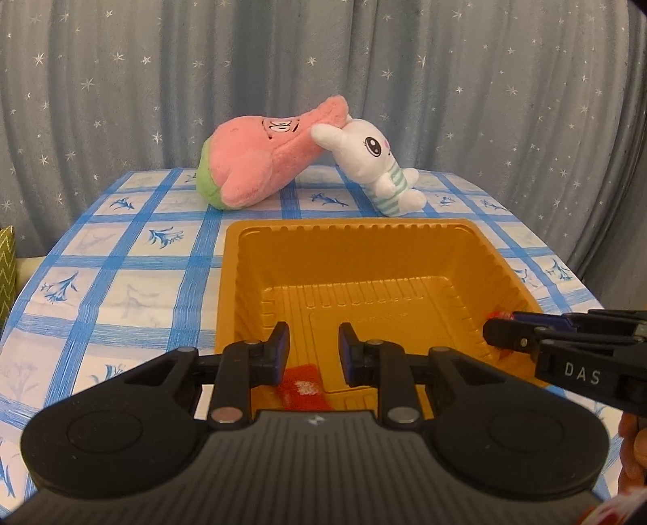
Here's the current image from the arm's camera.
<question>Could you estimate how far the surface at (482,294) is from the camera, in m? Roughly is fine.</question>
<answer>Around 0.28 m</answer>
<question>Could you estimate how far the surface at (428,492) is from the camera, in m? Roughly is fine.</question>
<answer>Around 0.04 m</answer>
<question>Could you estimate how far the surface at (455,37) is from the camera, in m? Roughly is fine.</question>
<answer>Around 0.52 m</answer>
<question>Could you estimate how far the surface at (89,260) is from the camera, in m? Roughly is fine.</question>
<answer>Around 0.31 m</answer>
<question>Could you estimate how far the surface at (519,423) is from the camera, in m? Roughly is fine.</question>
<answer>Around 0.05 m</answer>
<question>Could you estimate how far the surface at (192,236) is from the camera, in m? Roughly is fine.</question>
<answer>Around 0.37 m</answer>
